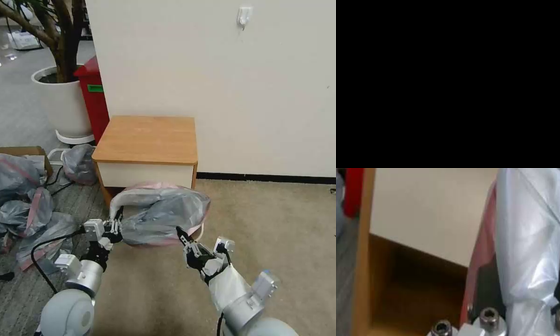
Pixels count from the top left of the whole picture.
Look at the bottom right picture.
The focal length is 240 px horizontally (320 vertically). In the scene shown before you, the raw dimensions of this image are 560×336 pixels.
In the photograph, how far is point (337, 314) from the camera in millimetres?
589

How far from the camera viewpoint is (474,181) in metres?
0.286

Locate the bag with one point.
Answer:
[531, 240]

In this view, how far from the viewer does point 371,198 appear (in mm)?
310

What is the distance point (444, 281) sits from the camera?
667 mm

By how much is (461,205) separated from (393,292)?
334mm

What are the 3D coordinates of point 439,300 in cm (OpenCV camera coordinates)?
(-1.8, 9.2, 60.7)

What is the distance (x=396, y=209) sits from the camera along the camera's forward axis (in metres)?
0.310

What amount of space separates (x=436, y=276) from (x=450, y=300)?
0.073 meters

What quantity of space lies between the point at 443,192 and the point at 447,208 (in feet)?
0.051

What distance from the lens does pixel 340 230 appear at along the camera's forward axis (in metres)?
0.742

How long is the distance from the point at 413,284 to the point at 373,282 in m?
0.197

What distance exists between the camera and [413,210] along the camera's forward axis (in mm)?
308

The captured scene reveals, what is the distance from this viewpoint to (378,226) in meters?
0.322

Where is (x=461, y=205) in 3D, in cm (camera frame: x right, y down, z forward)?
(1.8, -4.3, 29.9)
